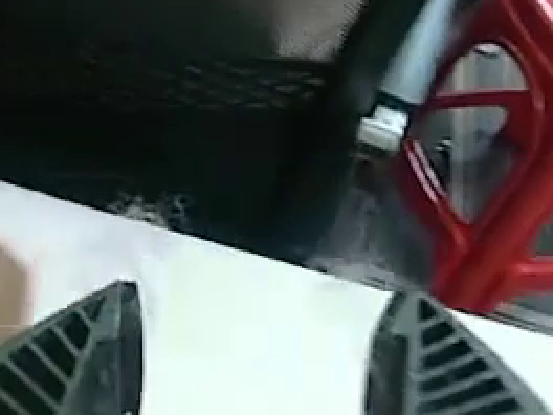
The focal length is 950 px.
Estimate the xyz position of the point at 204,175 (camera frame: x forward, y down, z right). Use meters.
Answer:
(0.658, -0.022, -0.050)

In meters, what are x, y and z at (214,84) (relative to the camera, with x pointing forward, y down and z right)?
(0.599, -0.078, -0.039)

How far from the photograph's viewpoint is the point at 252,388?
410mm

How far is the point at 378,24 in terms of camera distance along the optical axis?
0.53m

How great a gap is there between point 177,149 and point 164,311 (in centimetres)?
23.8

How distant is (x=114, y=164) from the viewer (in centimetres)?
66.0

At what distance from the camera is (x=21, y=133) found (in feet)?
2.12

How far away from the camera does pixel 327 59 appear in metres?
0.57

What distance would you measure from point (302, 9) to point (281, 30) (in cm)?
2.3

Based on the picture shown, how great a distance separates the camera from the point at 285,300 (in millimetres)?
441

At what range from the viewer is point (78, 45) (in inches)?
23.24

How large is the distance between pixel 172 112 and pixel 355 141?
0.12 m

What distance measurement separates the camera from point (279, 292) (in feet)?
1.45

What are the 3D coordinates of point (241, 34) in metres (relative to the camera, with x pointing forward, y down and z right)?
(0.564, -0.103, -0.020)

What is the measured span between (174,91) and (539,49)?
592 mm

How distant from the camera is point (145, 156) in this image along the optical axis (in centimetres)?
65.0
